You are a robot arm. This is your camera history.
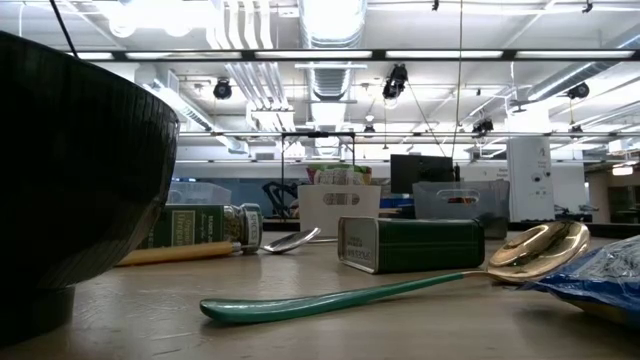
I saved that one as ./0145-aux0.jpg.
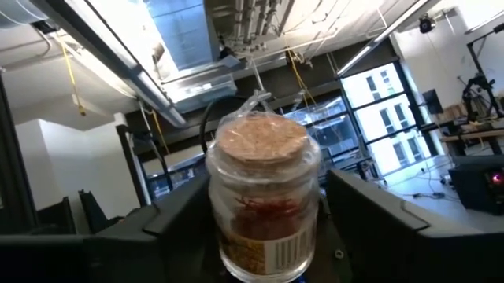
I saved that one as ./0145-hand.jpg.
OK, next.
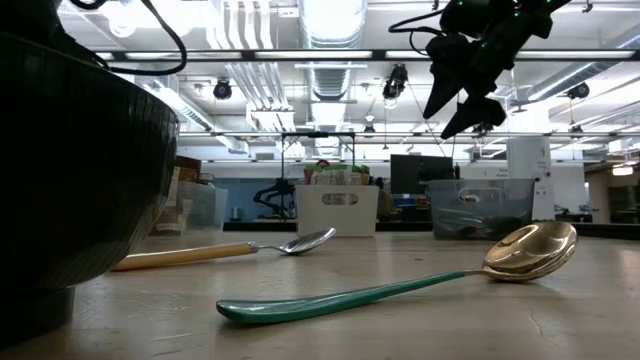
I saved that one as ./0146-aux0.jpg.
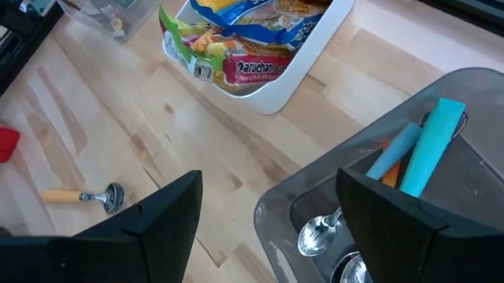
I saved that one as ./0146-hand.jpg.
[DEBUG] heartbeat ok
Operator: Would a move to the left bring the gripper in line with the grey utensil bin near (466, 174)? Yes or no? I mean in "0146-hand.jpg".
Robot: no
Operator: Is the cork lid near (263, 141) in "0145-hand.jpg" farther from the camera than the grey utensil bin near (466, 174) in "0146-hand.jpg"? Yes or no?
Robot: no
